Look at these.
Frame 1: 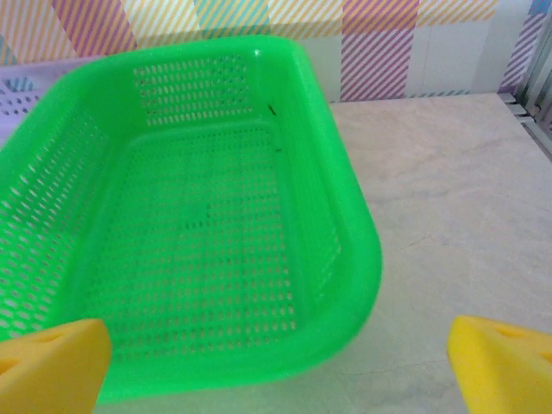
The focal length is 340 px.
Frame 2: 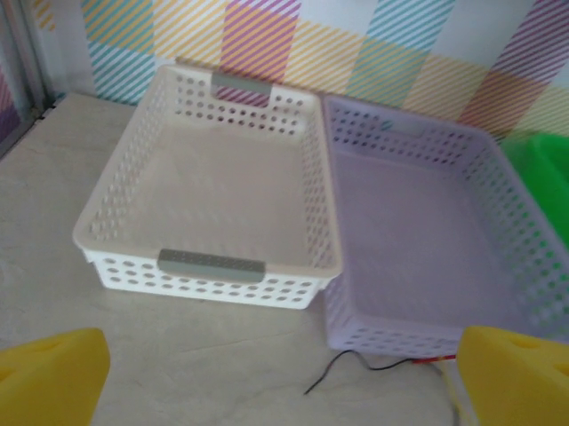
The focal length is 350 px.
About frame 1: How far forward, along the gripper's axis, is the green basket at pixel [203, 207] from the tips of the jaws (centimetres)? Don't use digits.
twenty-three centimetres
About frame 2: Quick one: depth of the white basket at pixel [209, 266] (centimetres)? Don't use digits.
twenty-six centimetres
